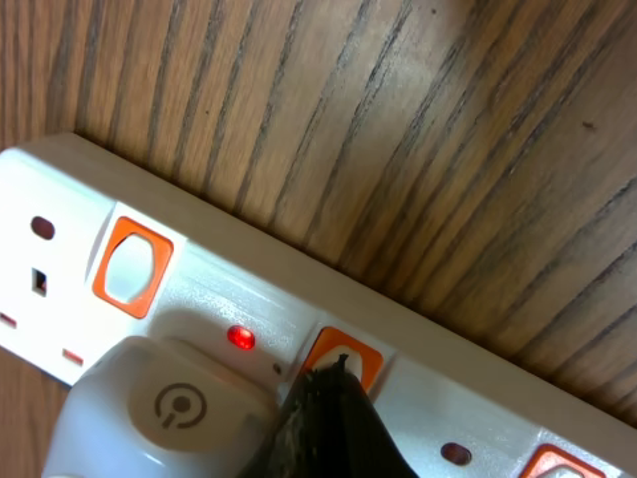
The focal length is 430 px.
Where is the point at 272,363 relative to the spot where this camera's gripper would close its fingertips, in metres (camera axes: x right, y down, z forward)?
(-0.014, -0.006, 0.004)

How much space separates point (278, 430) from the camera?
67 millimetres

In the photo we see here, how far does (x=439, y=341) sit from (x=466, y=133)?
48 millimetres

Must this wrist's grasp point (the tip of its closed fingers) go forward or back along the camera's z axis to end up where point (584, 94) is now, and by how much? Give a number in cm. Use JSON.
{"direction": "back", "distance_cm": 1.8}

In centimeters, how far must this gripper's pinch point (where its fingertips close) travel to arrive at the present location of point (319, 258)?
3.4

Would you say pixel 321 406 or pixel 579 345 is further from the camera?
pixel 579 345

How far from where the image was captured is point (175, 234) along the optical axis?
0.326 ft

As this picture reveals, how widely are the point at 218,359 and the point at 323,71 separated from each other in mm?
69

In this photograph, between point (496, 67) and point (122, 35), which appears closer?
point (496, 67)

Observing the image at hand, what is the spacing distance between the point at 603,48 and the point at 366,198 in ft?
0.17

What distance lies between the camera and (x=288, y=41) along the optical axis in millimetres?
90

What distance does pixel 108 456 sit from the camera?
0.07m

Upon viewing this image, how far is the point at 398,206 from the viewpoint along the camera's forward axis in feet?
0.32

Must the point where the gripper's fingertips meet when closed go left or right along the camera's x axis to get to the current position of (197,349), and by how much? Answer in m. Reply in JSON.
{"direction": "left", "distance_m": 0.031}

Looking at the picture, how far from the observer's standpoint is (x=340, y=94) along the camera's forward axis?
9.1cm

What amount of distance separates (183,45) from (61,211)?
0.157 feet

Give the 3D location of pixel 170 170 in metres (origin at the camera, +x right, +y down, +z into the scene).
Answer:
(-0.039, -0.018, 0.114)

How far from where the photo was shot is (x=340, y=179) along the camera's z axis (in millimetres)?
100

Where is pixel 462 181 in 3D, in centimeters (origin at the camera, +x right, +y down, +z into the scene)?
(3.1, -1.2, 9.1)

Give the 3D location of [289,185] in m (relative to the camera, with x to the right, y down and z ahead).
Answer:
(-0.007, -0.013, 0.105)

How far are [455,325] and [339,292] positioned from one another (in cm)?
3.1

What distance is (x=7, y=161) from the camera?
0.339 feet

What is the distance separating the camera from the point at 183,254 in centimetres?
9.9

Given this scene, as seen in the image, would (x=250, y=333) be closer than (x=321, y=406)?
No

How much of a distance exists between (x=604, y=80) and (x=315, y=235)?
0.07 meters
